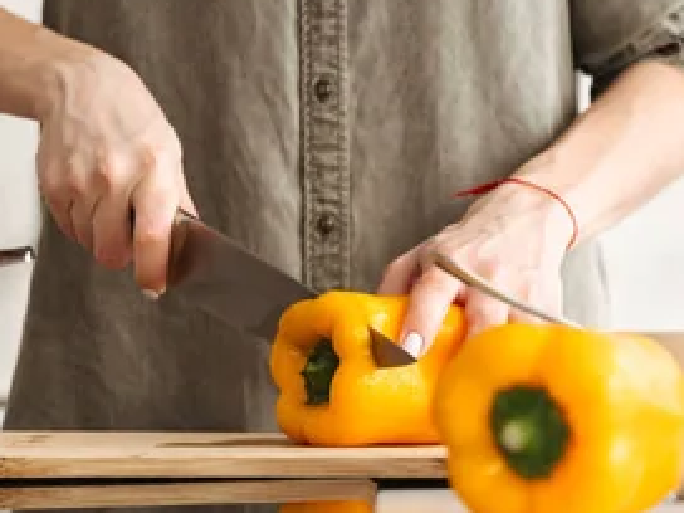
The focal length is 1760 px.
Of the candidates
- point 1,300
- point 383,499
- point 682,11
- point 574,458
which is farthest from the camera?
point 1,300

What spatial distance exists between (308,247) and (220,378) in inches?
4.6

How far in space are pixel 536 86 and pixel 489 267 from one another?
0.36 m

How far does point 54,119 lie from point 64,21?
12.8 inches

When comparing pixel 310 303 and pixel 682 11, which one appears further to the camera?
pixel 682 11

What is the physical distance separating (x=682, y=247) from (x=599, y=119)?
1.50 meters

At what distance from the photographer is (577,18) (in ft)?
4.45

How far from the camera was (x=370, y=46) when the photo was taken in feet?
4.29

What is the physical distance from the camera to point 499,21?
1.31m

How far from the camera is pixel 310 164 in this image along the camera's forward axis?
1.30 meters

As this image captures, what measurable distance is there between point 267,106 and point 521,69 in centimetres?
19

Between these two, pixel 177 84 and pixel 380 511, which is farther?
pixel 177 84

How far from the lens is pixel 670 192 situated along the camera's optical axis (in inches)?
103

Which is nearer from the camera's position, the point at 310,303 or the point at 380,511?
the point at 380,511

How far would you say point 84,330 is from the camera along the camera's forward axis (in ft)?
4.31

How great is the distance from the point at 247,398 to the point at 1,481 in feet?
1.51

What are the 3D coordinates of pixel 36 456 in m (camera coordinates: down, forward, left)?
(0.09, 0.81, 0.14)

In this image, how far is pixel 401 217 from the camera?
51.4 inches

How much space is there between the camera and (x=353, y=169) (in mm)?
1306

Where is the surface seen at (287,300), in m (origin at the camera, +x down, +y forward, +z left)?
(0.03, 1.02, 0.03)

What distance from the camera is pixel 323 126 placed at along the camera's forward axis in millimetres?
1300

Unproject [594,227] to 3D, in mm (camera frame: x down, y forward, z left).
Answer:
(-19, 1144, -165)

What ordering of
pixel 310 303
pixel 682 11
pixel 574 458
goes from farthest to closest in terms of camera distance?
pixel 682 11, pixel 310 303, pixel 574 458
